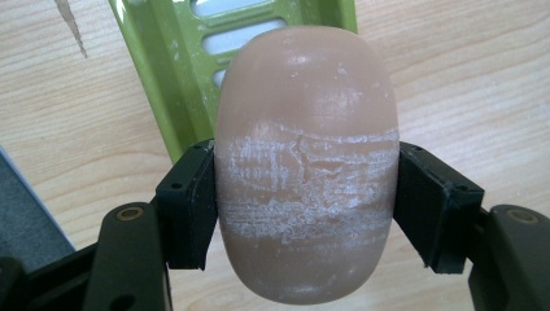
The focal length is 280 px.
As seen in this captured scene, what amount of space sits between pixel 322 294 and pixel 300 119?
51 mm

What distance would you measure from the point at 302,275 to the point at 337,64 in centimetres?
5.7

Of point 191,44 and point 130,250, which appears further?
point 191,44

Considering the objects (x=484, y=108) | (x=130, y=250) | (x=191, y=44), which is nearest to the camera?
(x=130, y=250)

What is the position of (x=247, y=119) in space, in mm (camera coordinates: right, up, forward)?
(-7, 9, 69)

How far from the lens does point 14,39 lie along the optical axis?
14.3cm

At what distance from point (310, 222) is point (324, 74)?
3.8 centimetres

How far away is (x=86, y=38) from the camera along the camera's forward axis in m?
0.143

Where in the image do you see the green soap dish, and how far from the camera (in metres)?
(188, 58), 0.138 metres

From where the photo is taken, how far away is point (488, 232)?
2.52 inches

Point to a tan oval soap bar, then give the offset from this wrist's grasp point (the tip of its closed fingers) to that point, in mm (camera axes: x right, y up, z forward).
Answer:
[305, 175], offset (-2, -3, -41)

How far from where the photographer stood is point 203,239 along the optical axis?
0.077 m

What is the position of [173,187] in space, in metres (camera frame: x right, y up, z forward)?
(-0.025, -0.008, 0.069)

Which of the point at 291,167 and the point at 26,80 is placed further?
the point at 26,80

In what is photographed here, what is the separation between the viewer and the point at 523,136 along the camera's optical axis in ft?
0.568

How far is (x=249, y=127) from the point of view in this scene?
69 millimetres

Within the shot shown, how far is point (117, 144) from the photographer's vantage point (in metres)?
0.165

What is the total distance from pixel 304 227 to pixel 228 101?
3.8 cm

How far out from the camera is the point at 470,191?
0.217 feet
